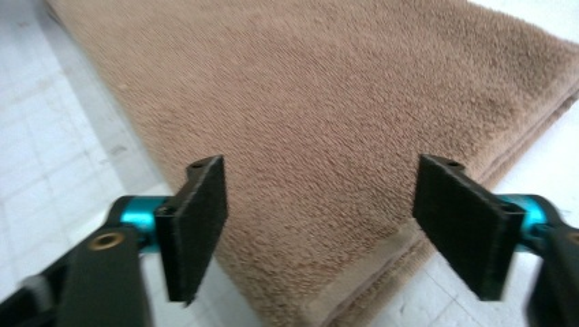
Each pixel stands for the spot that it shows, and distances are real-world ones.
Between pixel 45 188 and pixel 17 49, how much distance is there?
0.495 feet

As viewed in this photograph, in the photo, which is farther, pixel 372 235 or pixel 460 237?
pixel 372 235

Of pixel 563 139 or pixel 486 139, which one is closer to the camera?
pixel 486 139

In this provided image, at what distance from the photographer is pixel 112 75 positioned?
16.3 centimetres

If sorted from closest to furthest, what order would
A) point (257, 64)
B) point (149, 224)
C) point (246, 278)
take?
point (149, 224)
point (246, 278)
point (257, 64)

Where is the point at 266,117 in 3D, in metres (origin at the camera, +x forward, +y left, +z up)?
(0.141, 0.010, 0.021)

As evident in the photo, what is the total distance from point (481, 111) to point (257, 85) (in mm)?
105

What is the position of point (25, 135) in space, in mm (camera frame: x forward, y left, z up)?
(181, 162, 17)

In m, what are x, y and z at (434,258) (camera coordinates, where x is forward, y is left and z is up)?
(0.122, -0.060, -0.039)

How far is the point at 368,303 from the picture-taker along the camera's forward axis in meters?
0.11

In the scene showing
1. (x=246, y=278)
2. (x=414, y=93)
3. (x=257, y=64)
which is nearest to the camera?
(x=246, y=278)

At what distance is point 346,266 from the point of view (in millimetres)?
102

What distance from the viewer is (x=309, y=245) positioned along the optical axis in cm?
10.7

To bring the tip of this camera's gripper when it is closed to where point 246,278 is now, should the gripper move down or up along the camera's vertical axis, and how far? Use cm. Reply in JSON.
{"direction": "down", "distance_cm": 3.1}

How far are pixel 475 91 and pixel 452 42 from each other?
0.118 ft

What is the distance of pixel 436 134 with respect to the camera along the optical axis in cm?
12.7

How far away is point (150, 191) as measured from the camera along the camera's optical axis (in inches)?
5.94

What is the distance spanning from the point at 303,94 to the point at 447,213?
9.0 cm

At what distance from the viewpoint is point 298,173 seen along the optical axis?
4.85 inches

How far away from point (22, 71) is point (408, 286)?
0.29 meters

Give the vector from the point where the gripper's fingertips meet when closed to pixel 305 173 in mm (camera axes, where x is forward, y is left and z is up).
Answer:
(11, 2, 2)

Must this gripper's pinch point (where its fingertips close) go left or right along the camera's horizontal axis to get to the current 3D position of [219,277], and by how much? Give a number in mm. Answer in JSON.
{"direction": "left", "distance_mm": 38}

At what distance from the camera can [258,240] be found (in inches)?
3.93

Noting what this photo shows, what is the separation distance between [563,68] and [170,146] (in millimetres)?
179

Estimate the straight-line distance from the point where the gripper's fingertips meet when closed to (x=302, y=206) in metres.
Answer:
0.01

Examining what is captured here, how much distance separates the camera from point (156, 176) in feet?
0.51

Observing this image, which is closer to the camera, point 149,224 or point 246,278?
point 149,224
